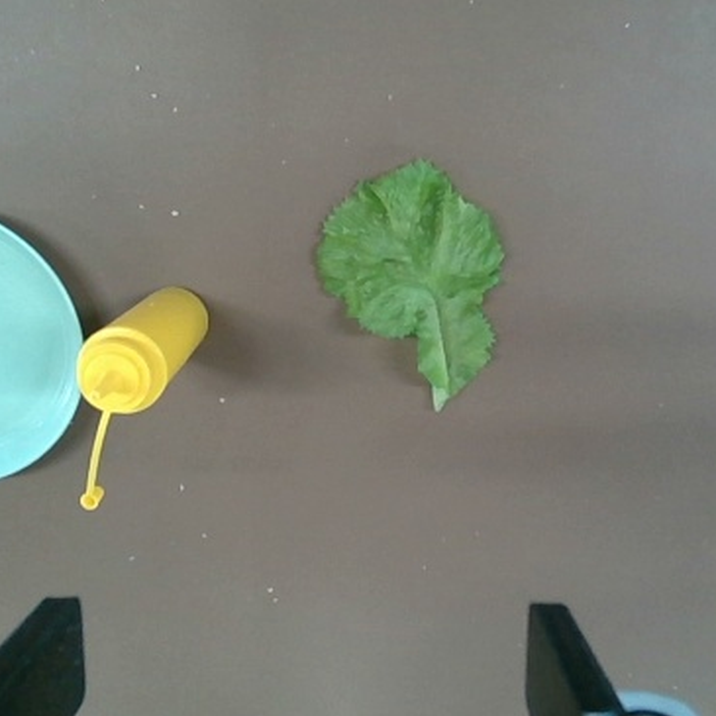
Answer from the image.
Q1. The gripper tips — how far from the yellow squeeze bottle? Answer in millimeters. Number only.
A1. 250

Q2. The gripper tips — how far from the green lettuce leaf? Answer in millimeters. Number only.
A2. 376

